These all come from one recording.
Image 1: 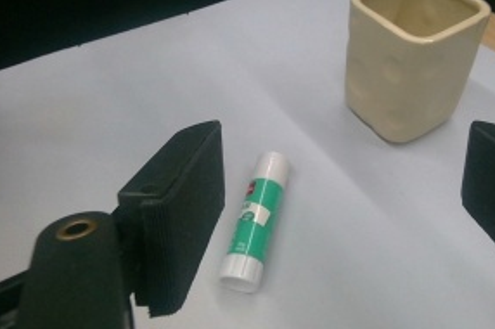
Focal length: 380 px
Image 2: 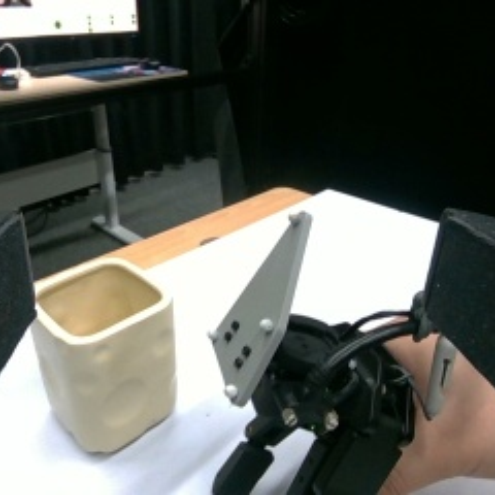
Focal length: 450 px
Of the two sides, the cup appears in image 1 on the right.
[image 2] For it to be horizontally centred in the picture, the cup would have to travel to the right.
